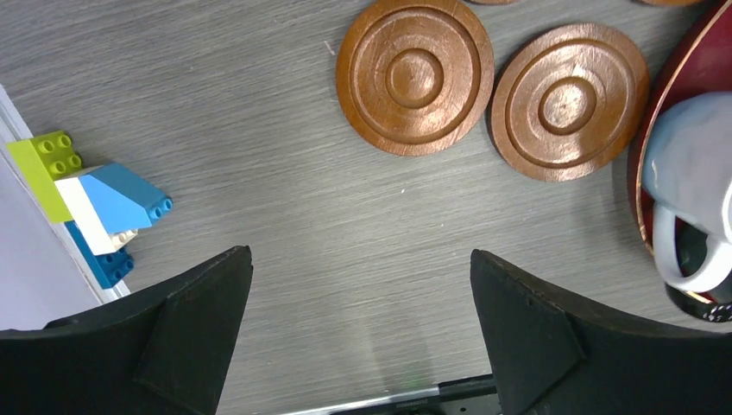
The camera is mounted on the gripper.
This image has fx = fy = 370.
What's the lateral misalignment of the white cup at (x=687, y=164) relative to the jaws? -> Right: 200 millimeters.
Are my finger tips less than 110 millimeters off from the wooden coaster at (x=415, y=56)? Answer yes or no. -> No.
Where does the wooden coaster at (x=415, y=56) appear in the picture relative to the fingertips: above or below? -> Above.
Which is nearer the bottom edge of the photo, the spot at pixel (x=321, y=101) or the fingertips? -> The fingertips.
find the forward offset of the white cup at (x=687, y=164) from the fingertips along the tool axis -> 84 millimeters.
